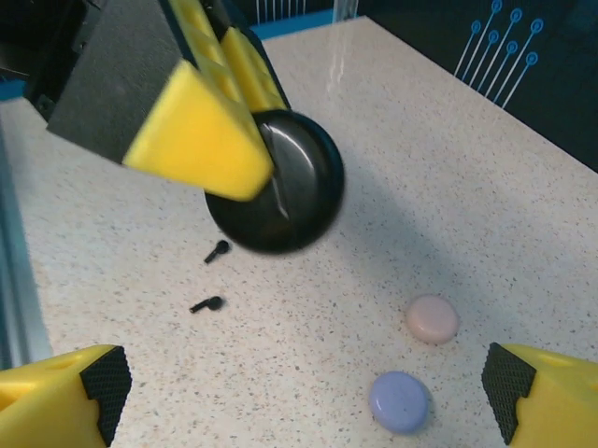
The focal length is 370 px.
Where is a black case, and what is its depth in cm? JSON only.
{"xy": [290, 197], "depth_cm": 11.4}
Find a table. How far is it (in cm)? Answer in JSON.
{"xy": [486, 187], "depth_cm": 49.2}
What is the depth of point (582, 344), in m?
0.364
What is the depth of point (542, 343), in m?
0.363
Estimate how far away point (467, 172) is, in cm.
50.8
